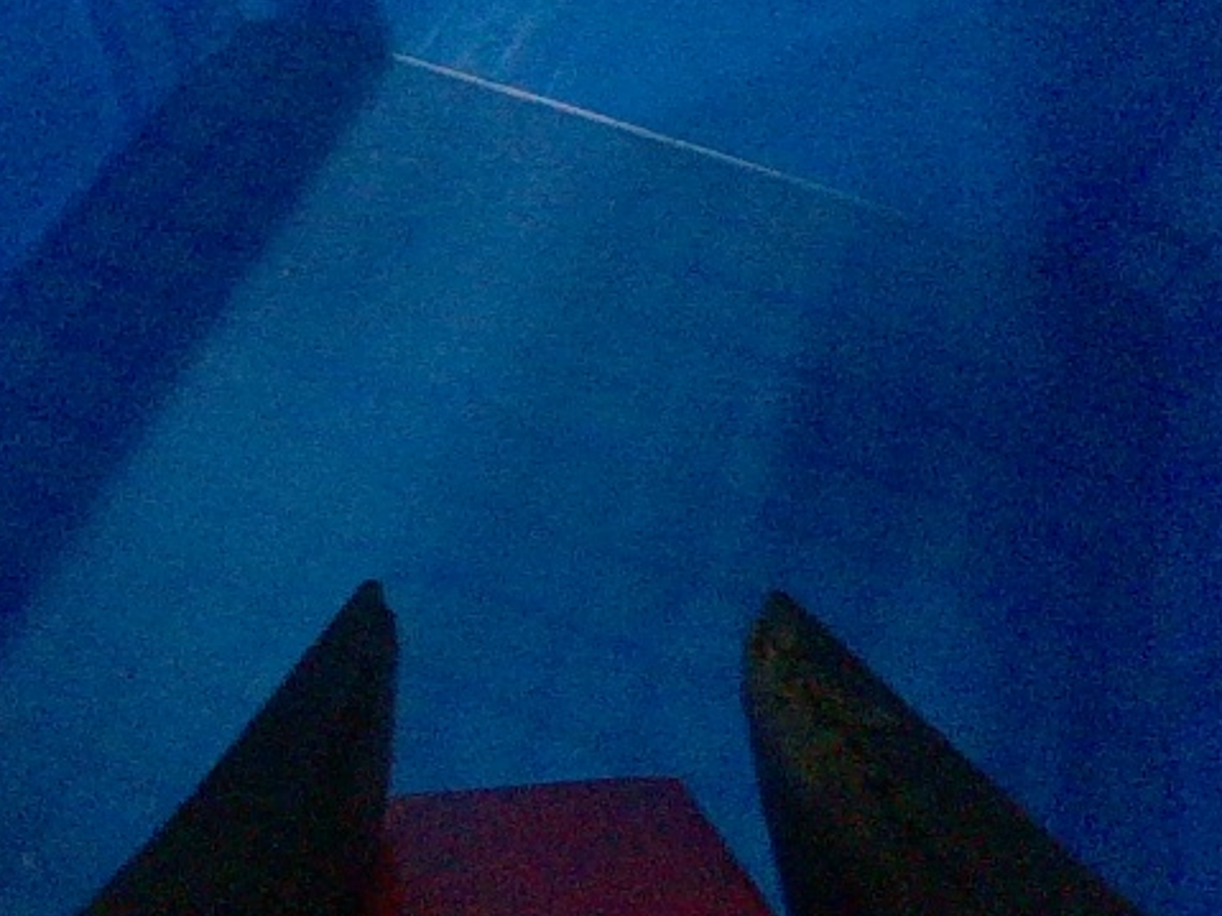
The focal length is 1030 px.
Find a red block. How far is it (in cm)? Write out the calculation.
Position in the image: (562, 873)
Edge pixels: (381, 876), (748, 876)
Apparent size = 748 - 381 = 367 px
Actual size ≈ 3.0 cm
Distance = focal length · actual size / apparent size = 1030 · 3.0 / 367 = 8.4 cm
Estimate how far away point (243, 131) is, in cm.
33.2
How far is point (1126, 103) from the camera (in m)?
0.274
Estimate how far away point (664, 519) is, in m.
0.269
